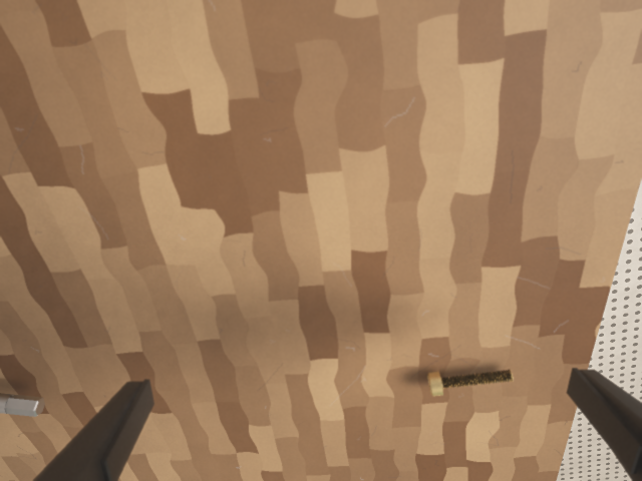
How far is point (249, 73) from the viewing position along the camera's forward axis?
0.100 m

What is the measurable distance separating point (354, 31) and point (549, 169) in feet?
0.193

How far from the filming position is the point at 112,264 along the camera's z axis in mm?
130

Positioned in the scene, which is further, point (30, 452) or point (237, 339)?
point (30, 452)

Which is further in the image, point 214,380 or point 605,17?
point 214,380

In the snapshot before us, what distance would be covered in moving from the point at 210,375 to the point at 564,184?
4.94 inches

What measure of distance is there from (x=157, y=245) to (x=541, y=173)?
105 millimetres

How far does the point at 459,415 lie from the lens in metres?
0.158

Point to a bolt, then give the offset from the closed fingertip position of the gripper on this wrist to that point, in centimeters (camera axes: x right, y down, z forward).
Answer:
[465,380], offset (3.7, 1.0, 3.6)

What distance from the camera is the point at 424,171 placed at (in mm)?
111

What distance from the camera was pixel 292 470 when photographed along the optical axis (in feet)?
0.591

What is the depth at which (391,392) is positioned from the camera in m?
0.153

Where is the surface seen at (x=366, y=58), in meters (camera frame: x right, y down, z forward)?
(0.010, -0.041, 0.098)

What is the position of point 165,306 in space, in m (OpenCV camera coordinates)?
(-0.049, 0.021, 0.137)

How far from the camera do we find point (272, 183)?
0.375 feet

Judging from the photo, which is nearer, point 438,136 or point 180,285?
point 438,136

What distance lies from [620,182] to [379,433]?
11.7cm

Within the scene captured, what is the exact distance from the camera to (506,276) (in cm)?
12.6
